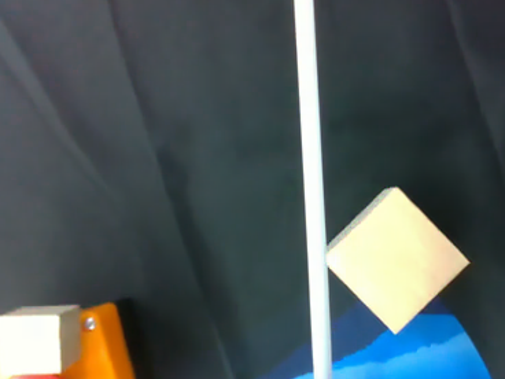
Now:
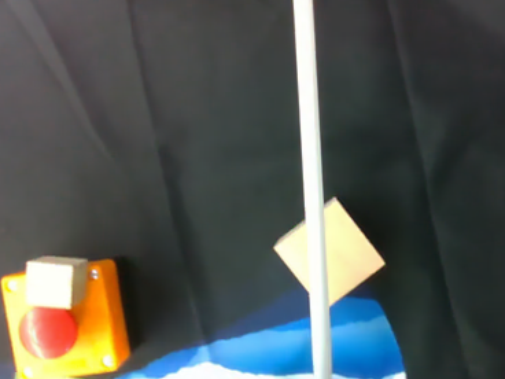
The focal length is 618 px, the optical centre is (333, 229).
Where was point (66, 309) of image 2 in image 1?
[56, 374]
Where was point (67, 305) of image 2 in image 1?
[57, 368]
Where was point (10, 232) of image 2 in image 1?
out of view
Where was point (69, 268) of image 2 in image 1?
[54, 318]
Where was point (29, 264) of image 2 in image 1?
[1, 319]
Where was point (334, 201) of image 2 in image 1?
[392, 191]
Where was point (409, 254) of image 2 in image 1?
[487, 249]
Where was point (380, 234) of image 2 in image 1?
[452, 226]
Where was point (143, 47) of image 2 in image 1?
[123, 29]
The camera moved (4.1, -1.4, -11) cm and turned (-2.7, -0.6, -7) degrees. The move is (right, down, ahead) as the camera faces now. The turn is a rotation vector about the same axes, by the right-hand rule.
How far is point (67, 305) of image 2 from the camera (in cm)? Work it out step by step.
Same point in image 1: (57, 368)
Lens distortion: small
With the camera's turn undone = (57, 368) rotated by (2.7, 0.6, 7) degrees = (54, 304)
Disparity in x = 54 - 67 = -13 px
Pixels from centre = 54 - 333 = -279 px
Depth = (focal length * move right - pixels from centre * move ahead) / disparity = (618 * 4.1 - (-279) * (-11)) / (-13) = (2533.8 - 3069) / (-13) = -535.2 / (-13) = 41.2 cm
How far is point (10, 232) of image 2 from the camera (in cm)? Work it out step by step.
Same point in image 1: out of view, so can't triangulate
Depth ≈ 50.4 cm
